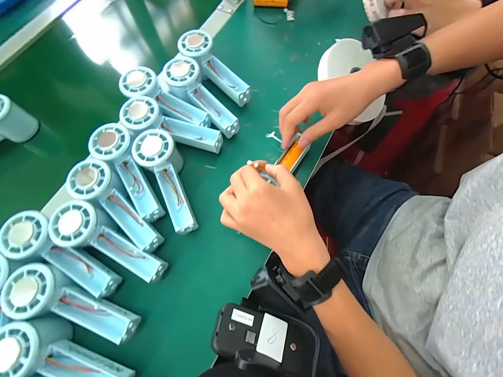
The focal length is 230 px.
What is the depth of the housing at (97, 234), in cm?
29.8
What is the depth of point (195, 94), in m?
0.352
